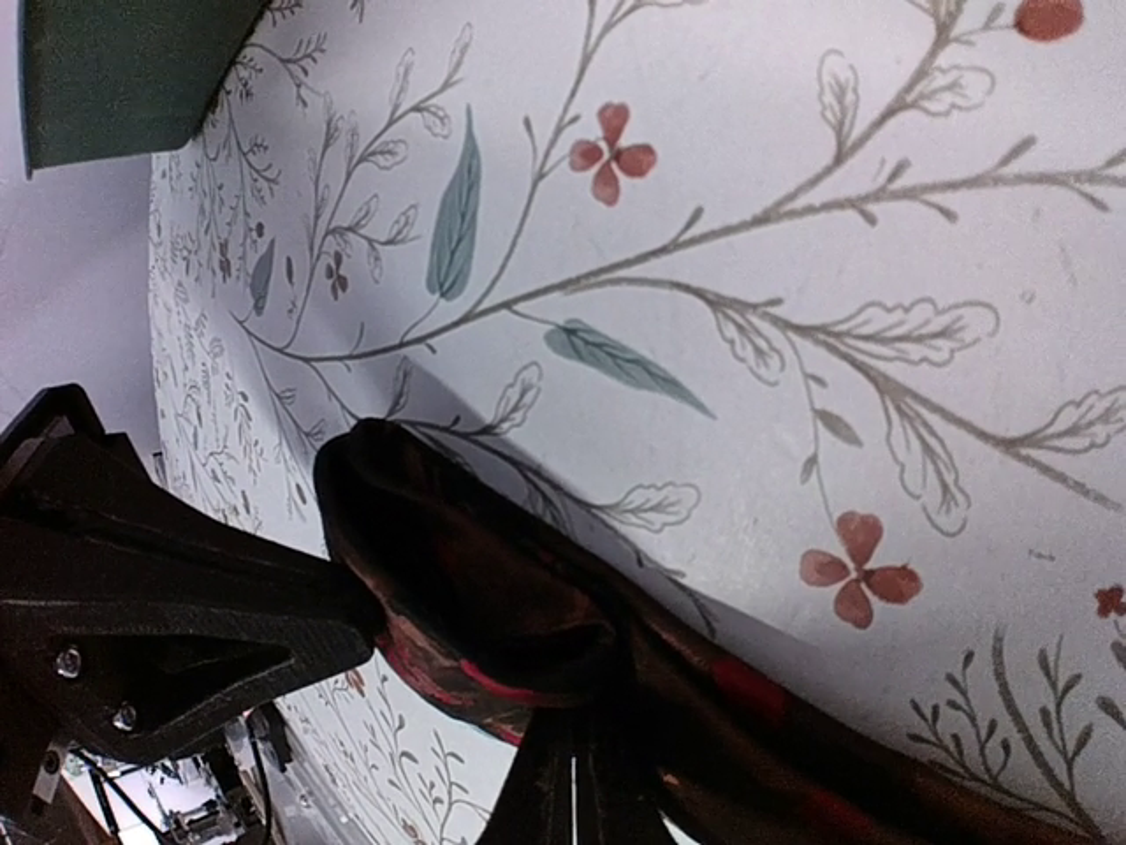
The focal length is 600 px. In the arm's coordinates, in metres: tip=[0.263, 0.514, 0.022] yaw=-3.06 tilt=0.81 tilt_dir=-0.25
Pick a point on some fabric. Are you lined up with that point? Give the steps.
Fabric: pixel (745, 286)
Where the gripper would land if lowered vertically: (601, 708)
Gap right in the image ≈ 0.023 m
Gap up in the image ≈ 0.071 m
Image right, in the arm's axes = (cos(yaw), sin(yaw)) = (cos(-3.06), sin(-3.06)) = (-0.997, -0.082)
Image up, in the arm's axes = (-sin(yaw), cos(yaw)) = (0.082, -0.997)
Move = gap right · image right + gap up · image up = 0.023 · (-0.997, -0.082) + 0.071 · (0.082, -0.997) = (-0.017, -0.073) m
New position = tip + move = (0.263, 0.514) + (-0.017, -0.073) = (0.246, 0.441) m
Length of the move = √((-0.017)² + (-0.073)²) = 0.075 m
Lined up (within 0.02 m)? 0.075 ≥ 0.02, so no
